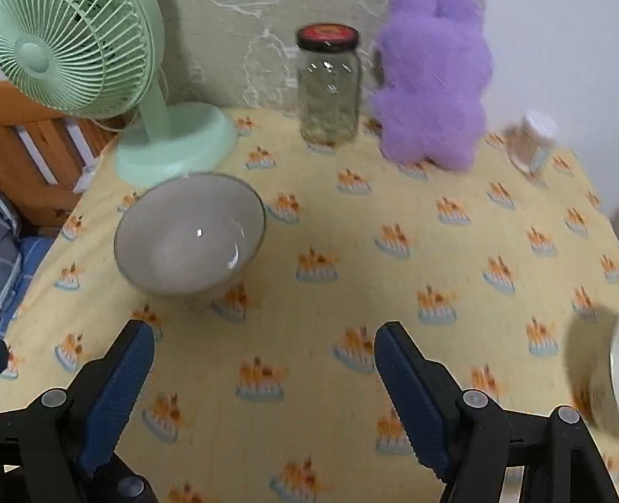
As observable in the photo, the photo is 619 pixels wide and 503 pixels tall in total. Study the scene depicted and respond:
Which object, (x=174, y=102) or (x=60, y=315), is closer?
(x=60, y=315)

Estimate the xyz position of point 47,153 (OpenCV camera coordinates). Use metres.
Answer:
(-0.532, -0.198, 0.563)

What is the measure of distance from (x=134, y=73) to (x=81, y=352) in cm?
25.8

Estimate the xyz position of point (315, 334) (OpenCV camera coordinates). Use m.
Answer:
(0.006, 0.068, 0.289)

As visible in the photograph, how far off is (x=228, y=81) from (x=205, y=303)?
1.094ft

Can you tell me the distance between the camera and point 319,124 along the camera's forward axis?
1.327ft

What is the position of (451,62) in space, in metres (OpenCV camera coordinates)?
(0.158, -0.196, 0.317)

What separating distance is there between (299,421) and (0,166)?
880mm

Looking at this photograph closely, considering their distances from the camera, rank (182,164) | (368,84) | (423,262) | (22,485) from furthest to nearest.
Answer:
(368,84)
(182,164)
(423,262)
(22,485)

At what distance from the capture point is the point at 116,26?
202mm

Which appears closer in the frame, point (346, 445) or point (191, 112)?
point (346, 445)

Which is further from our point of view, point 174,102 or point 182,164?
point 174,102

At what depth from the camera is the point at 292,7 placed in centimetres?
36.7

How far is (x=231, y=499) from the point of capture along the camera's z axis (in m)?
0.207

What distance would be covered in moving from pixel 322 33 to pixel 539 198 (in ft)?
1.077

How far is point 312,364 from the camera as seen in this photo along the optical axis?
273 mm

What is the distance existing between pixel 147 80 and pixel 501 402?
0.412 meters

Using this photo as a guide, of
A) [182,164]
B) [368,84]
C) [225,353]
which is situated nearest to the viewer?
[225,353]

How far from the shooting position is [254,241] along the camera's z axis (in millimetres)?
268

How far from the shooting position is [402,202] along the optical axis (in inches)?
14.74

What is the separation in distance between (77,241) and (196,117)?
0.228 m

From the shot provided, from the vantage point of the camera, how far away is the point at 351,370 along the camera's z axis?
27.0 cm

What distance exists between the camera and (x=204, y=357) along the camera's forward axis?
274 millimetres
